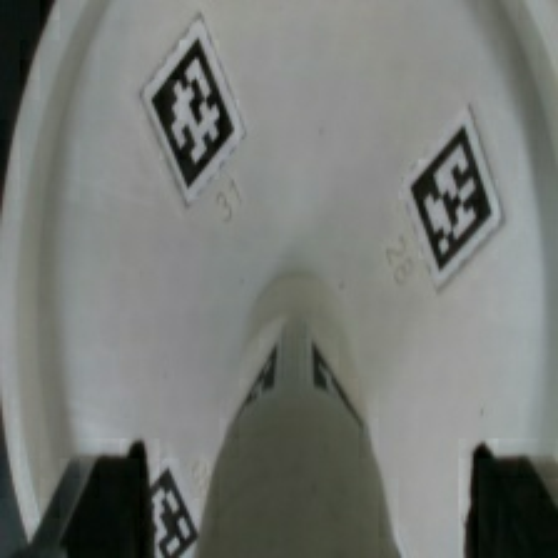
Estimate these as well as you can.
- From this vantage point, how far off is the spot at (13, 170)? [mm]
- 122 mm.
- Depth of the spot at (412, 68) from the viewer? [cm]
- 12.8 cm.
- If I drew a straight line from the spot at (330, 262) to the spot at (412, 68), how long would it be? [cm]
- 4.4 cm.
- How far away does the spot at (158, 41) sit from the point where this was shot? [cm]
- 12.8 cm.
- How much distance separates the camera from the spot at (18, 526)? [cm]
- 16.2 cm.
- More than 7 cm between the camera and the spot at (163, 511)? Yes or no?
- Yes.
